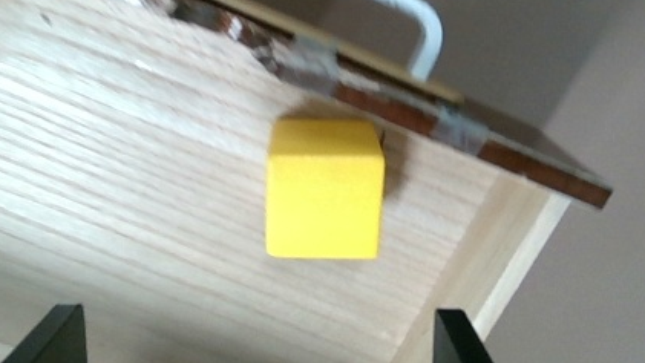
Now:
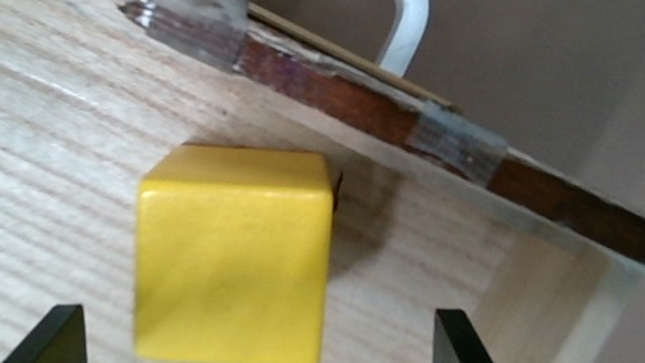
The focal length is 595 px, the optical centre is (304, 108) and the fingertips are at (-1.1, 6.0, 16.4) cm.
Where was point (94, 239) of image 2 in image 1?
[220, 181]
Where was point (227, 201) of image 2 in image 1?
[322, 165]
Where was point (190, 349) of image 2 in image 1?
[299, 251]
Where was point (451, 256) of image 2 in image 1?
[458, 182]
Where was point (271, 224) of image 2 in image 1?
[348, 177]
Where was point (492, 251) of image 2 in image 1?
[485, 179]
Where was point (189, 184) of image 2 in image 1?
[298, 155]
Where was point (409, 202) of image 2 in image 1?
[430, 150]
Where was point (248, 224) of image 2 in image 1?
[334, 178]
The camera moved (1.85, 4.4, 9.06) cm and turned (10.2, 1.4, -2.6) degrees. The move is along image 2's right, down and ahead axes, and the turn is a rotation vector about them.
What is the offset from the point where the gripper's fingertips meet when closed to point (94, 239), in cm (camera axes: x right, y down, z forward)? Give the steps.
In image 1: (220, 181)
Lens distortion: small
Without the rotation = (220, 181) rotated by (-10.2, -1.4, 2.6) degrees = (196, 288)
Disparity in x = 196 - 94 = 102 px
Pixels from centre = 196 - 304 = -108 px
Depth = (focal length * move right - pixels from centre * move ahead) / disparity = (595 * 1.85 - (-108) * 9.06) / 102 = (1100.75 - (-978.48)) / 102 = 2079.23 / 102 = 20.4 cm
Right of the camera = (x - centre x) * depth / focal length = (94 - 304) * 20.4 / 595 = -7.2 cm
Down from the camera = (y - centre y) * depth / focal length = (239 - 108) * 20.4 / 595 = 4.5 cm
From the fingertips = (right, down, depth) - fingertips = (-7.2, 4.5, 20.4) - (-1.1, 6.0, 16.4) = (-6.1, -1.5, 4.0) cm
Between the fingers? no
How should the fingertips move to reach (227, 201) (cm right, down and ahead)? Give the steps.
In image 1: (322, 165)
Lens distortion: small
Without the rotation = (322, 165) rotated by (-10.2, -1.4, 2.6) degrees = (303, 275)
Disparity in x = 303 - 227 = 76 px
Pixels from centre = 303 - 304 = -1 px
Depth = (focal length * move right - pixels from centre * move ahead) / disparity = (595 * 1.85 - (-1) * 9.06) / 76 = (1100.75 - (-9.06)) / 76 = 1109.81 / 76 = 14.6 cm
Right of the camera = (x - centre x) * depth / focal length = (227 - 304) * 14.6 / 595 = -1.9 cm
Down from the camera = (y - centre y) * depth / focal length = (201 - 108) * 14.6 / 595 = 2.3 cm
From the fingertips = (right, down, depth) - fingertips = (-1.9, 2.3, 14.6) - (-1.1, 6.0, 16.4) = (-0.8, -3.7, -1.8) cm
Between the fingers? no
